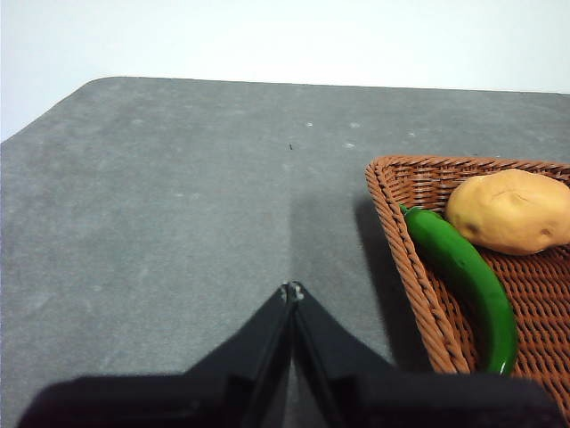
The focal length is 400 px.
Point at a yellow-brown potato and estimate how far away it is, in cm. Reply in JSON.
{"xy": [511, 211], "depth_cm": 29.5}
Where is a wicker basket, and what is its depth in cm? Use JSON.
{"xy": [535, 280], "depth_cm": 30.3}
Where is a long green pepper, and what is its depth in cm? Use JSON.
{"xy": [451, 256], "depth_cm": 28.3}
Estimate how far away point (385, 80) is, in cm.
76.5
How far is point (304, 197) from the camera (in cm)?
41.3
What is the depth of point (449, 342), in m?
0.199
